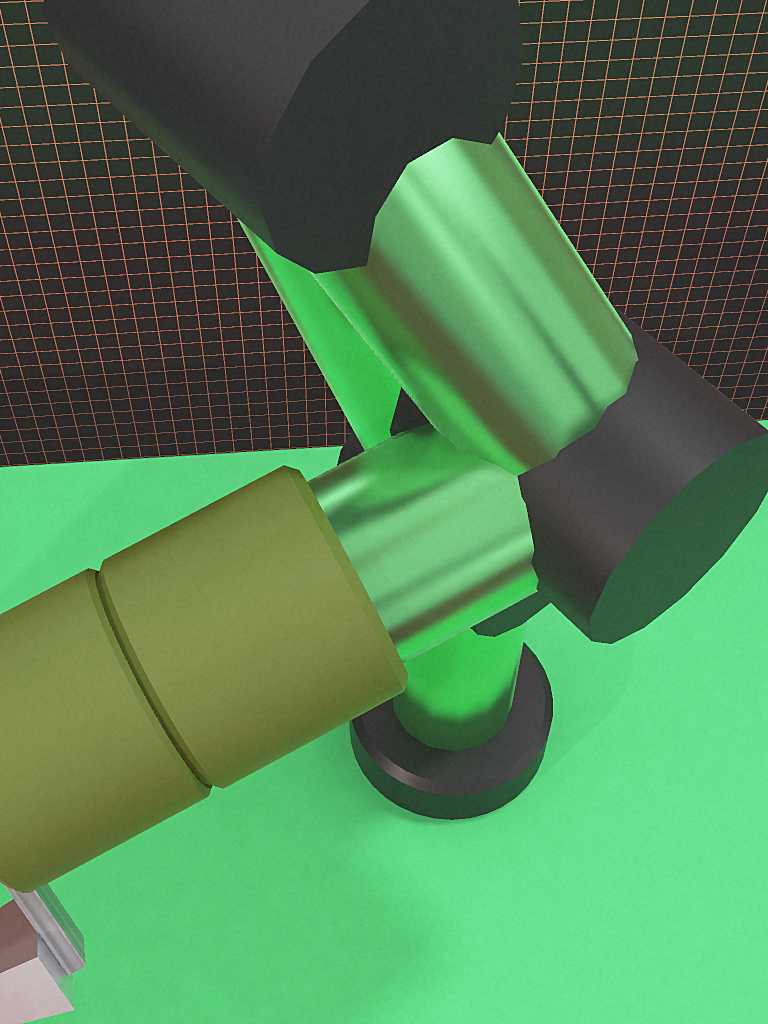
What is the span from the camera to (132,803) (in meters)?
0.373

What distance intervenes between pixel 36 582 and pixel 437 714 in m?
0.234

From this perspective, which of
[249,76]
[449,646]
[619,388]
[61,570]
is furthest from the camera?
[61,570]

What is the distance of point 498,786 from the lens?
0.666m

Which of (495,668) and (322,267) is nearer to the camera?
(322,267)

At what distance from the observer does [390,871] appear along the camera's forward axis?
675 millimetres

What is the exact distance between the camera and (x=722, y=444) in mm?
364

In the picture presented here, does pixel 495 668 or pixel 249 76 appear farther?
pixel 495 668

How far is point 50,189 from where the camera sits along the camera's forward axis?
0.843 metres

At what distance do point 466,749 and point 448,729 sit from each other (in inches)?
0.87

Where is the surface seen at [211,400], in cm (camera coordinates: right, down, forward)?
(-11.6, -7.5, 100.8)

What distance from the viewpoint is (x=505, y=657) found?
2.017ft

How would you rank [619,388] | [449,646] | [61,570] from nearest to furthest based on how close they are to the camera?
[619,388] → [449,646] → [61,570]

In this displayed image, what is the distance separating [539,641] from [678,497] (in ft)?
1.275

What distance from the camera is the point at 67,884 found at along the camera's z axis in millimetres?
669

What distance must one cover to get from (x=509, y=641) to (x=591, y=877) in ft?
0.454

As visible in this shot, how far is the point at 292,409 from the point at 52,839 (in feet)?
2.201

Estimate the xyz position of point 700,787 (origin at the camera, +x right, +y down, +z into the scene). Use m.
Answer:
(0.147, 0.128, 0.700)

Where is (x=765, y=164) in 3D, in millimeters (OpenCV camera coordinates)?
(222, -202, 876)

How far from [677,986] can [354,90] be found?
1.558 feet

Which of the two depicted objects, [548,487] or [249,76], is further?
[548,487]

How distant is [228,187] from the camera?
30.5cm

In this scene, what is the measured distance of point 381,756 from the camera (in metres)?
0.669
